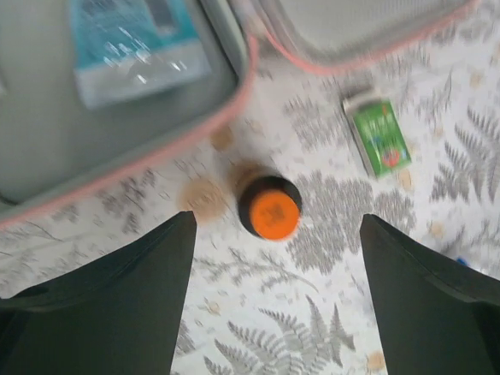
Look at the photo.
the medicine kit @ (25, 151) axial distance ahead of gripper - 109 mm.
the medicine kit @ (25, 151) lateral position vs fingertips - Left: 196 mm.
